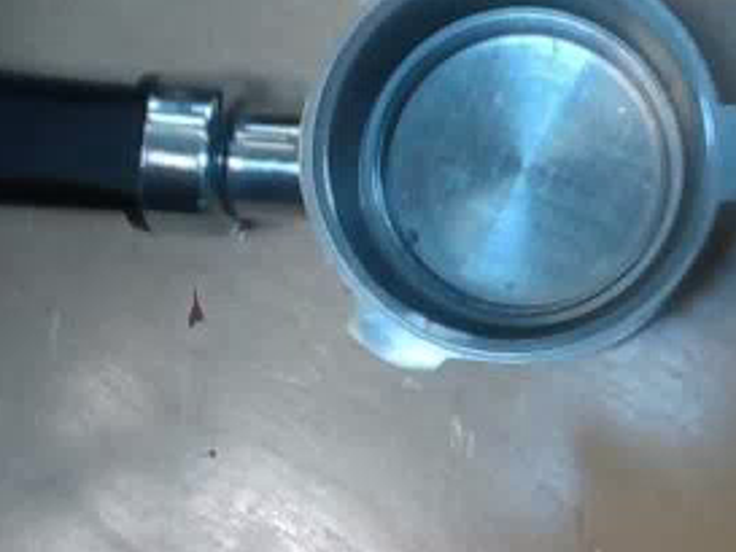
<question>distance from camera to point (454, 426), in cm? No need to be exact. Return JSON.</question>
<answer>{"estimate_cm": 27}</answer>
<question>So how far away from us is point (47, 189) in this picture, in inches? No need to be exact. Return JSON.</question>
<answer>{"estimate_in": 10}</answer>
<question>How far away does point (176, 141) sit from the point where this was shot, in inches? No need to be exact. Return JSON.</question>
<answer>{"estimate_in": 10}</answer>
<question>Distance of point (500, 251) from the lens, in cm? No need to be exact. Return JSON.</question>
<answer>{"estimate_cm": 25}</answer>
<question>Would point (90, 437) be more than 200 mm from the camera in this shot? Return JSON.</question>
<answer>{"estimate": true}</answer>
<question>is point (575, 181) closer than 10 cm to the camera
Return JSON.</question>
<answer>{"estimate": false}</answer>
